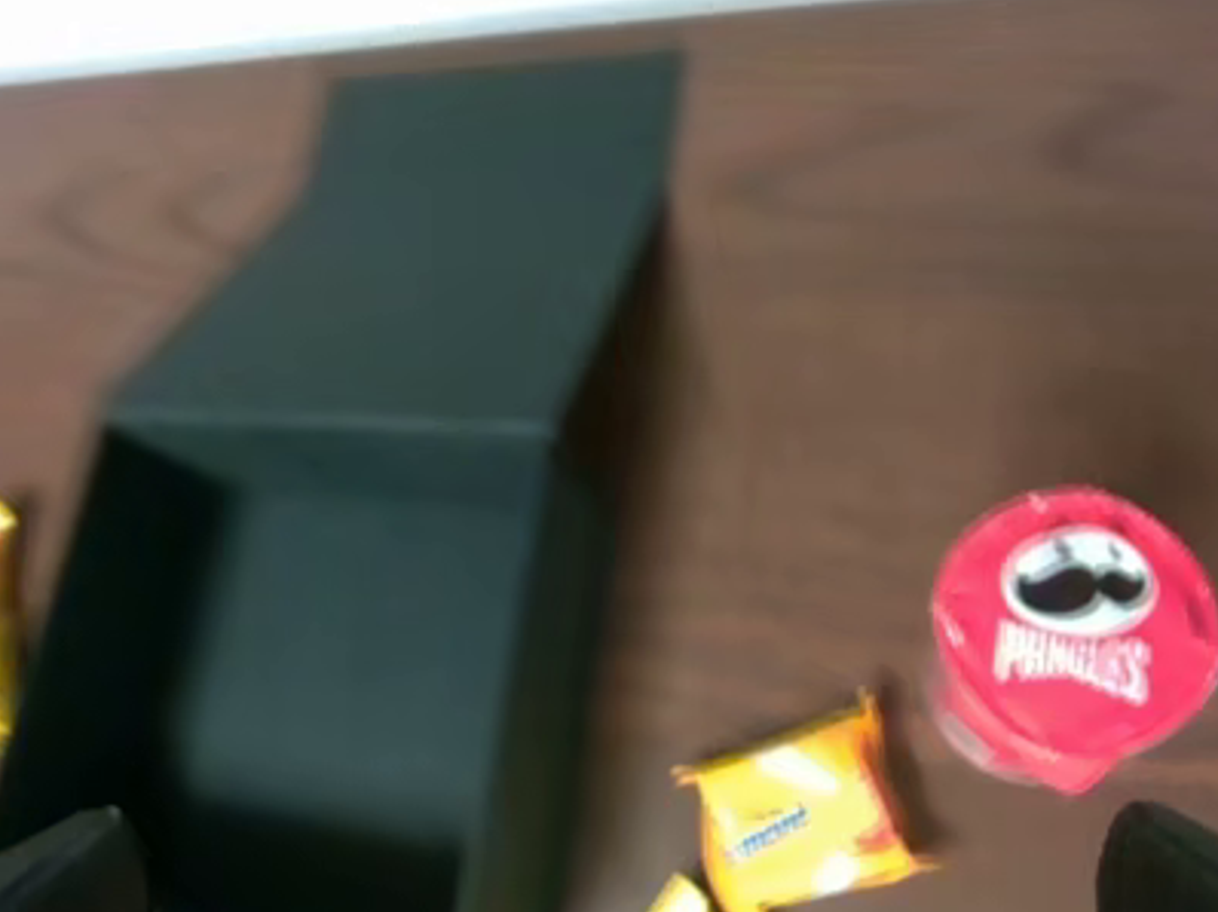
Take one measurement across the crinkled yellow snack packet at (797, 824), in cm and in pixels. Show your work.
True size ≈ 6.7 cm
Edge pixels: (704, 863), (884, 788)
Apparent size = √((884 - 704)² + (863 - 788)²) = 195 px
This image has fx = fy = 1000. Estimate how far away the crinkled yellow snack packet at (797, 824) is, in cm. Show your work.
Depth = focal length × true size / apparent size = 1000 × 6.7 / 195 = 34.4 cm
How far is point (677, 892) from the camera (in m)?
0.348
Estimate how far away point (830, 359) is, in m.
0.404
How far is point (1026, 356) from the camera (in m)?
0.383
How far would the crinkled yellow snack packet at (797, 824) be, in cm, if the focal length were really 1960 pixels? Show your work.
Depth = focal length × true size / apparent size = 1960 × 6.7 / 195 = 67.3 cm
